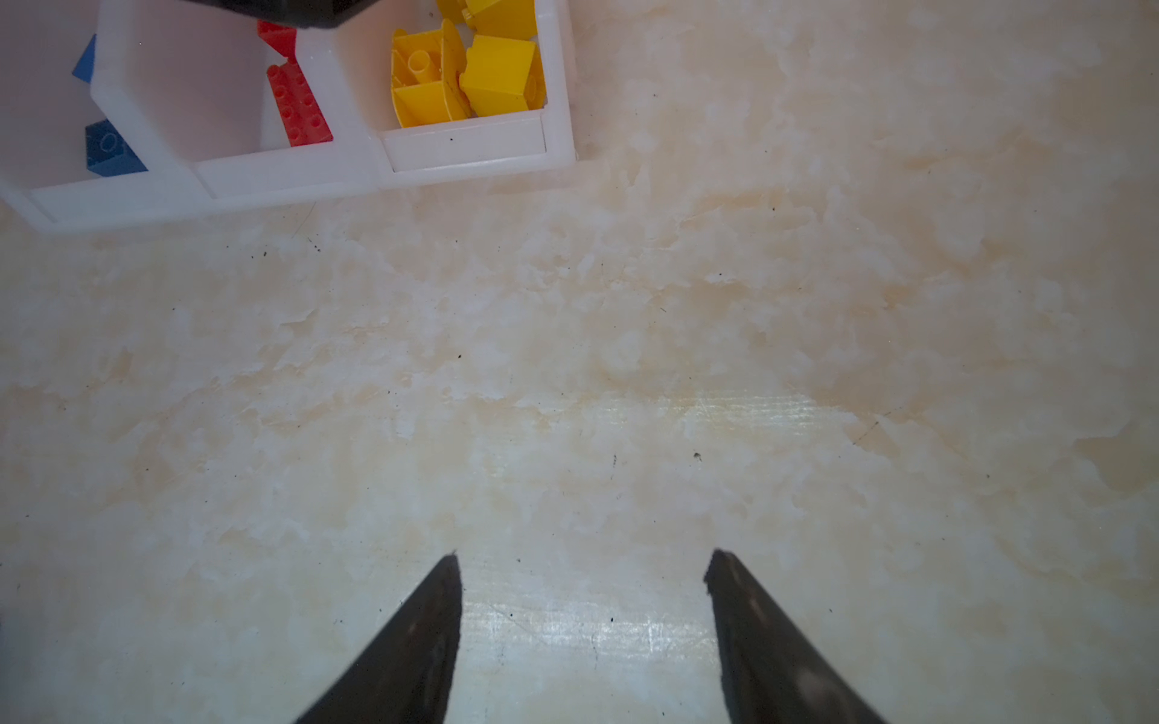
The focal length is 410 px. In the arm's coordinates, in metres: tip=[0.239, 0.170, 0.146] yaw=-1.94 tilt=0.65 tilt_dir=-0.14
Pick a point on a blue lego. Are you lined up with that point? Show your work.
Blue lego: at (110, 159)
Spot straight below the gripper: (619, 484)
Gap right in the picture ≈ -0.341 m
Gap up in the picture ≈ 0.196 m
Picture right, in the arm's axes = (cos(yaw), sin(yaw)) = (cos(-1.94), sin(-1.94)) = (-0.361, -0.933)
Picture up, in the arm's axes = (-sin(yaw), cos(yaw)) = (0.933, -0.361)
Move = gap right · picture right + gap up · picture up = -0.341 · (-0.361, -0.933) + 0.196 · (0.933, -0.361) = (0.306, 0.247) m
Target = tip + move = (0.239, 0.170) + (0.306, 0.247) = (0.545, 0.417) m
Distance to move = √(0.306² + 0.247²) = 0.393 m
Lined up (within 0.02 m)? 0.393 ≥ 0.02, so no
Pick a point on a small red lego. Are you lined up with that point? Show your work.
Small red lego: at (303, 122)
Spot straight below the gripper: (619, 484)
Gap right in the picture ≈ -0.200 m
Gap up in the picture ≈ 0.212 m
Picture right, in the arm's axes = (cos(yaw), sin(yaw)) = (cos(-1.94), sin(-1.94)) = (-0.361, -0.933)
Picture up, in the arm's axes = (-sin(yaw), cos(yaw)) = (0.933, -0.361)
Move = gap right · picture right + gap up · picture up = -0.200 · (-0.361, -0.933) + 0.212 · (0.933, -0.361) = (0.270, 0.110) m
Target = tip + move = (0.239, 0.170) + (0.270, 0.110) = (0.509, 0.280) m
Distance to move = √(0.270² + 0.110²) = 0.292 m
Lined up (within 0.02 m)? 0.292 ≥ 0.02, so no
